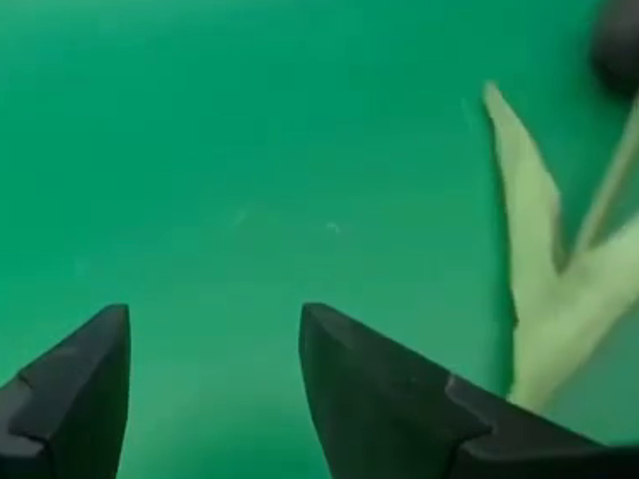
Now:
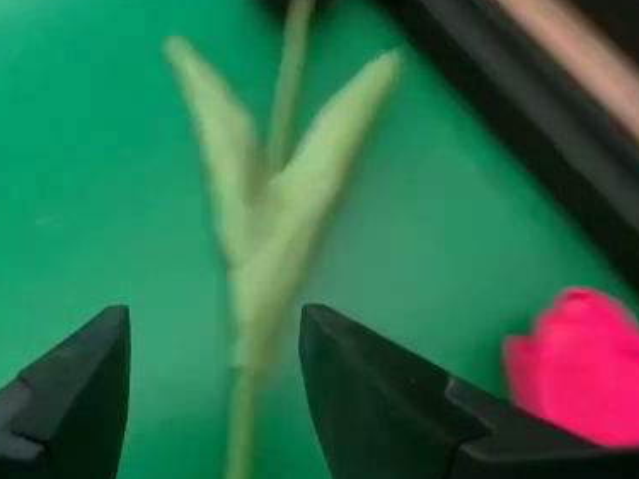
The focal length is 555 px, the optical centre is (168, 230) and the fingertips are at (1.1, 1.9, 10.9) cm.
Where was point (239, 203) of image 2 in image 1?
[546, 266]
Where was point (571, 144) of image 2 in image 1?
out of view
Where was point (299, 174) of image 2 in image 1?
[613, 258]
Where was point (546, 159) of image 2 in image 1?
out of view
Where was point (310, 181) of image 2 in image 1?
[626, 268]
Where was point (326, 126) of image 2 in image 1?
out of view
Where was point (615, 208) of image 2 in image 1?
out of view
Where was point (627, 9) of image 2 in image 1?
out of view
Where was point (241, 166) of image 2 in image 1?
[551, 233]
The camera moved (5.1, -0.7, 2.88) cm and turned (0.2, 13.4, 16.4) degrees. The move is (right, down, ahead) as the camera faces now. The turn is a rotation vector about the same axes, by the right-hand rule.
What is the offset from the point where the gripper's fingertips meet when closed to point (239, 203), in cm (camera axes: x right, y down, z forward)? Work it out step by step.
Match in image 1: (546, 266)
Lens distortion: small
Corrected for the turn = (546, 266) rotated by (-0.2, -13.4, -16.4) degrees = (377, 185)
Parallax in x = 377 − 239 = 138 px
Pixels from centre = 377 − 168 = 209 px
Depth = (focal length × move right − pixels from centre × move ahead) / parallax = (555 × 5.1 − 209 × 2.88) / 138 = (2830.5 − 601.92) / 138 = 2228.58 / 138 = 16.1 cm
Right of the camera = (x − centre x) × depth / focal length = (239 − 168) × 16.1 / 555 = 2.1 cm
Down from the camera = (y − centre y) × depth / focal length = (203 − 230) × 16.1 / 555 = -0.8 cm
From the fingertips = (right, down, depth) − fingertips = (2.1, -0.8, 16.1) − (1.1, 1.9, 10.9) = (1.0, -2.7, 5.2) cm
Would closing now pinch that exact spot? no
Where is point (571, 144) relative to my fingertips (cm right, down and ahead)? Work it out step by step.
Match in image 1: out of view, so can't triangulate
Depth by eye ≈ 14.9 cm
Right of the camera ≈ 11.0 cm
Down from the camera ≈ -2.4 cm
From the fingertips = (right, down, depth) − fingertips = (11.0, -2.4, 14.9) − (1.1, 1.9, 10.9) = (9.9, -4.3, 4.0) cm
Would closing now pinch that exact spot? no
